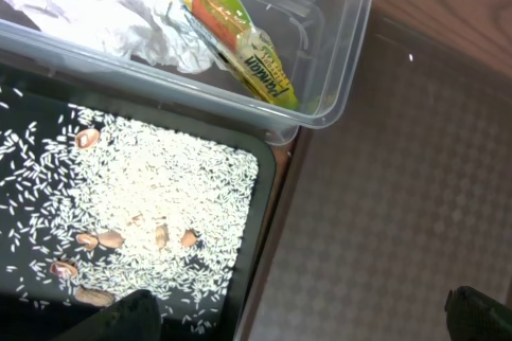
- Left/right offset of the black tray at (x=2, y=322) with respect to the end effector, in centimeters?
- left: 22.4 cm
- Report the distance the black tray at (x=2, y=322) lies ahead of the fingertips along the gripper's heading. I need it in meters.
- 0.114 m
